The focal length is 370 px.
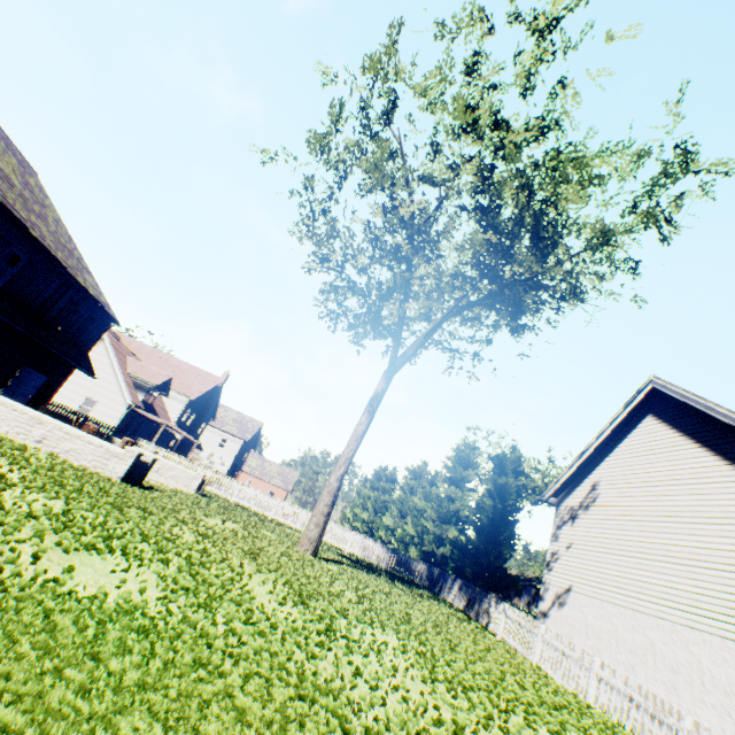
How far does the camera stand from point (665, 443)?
41.0 feet

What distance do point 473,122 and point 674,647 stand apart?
698 inches

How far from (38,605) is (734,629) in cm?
1342

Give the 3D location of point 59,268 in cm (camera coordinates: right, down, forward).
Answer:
(-1484, -478, 1769)

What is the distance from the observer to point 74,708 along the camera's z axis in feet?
9.00

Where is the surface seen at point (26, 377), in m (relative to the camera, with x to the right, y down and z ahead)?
(-17.14, 0.49, 18.50)

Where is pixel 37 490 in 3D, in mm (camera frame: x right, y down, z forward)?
(-6012, 2248, 6691)

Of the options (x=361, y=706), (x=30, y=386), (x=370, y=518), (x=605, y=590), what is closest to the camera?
(x=361, y=706)

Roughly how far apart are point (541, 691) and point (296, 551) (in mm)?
8202

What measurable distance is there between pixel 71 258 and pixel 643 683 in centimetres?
2865

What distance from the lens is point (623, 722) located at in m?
8.38

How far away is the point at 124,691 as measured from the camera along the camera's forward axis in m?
3.03

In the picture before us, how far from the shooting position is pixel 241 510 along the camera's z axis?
2053 centimetres

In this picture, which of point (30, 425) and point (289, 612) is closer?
point (289, 612)

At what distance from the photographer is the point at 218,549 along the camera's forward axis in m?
7.86

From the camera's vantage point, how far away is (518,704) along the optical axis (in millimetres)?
6348

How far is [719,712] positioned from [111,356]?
36.4 meters

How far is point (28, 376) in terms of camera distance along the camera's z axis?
18.5 meters

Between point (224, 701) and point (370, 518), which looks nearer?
point (224, 701)

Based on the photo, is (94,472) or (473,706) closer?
(473,706)

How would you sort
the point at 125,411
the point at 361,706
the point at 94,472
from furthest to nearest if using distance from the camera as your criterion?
the point at 125,411 → the point at 94,472 → the point at 361,706

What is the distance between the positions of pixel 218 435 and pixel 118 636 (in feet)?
186

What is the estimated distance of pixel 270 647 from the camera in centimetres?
468
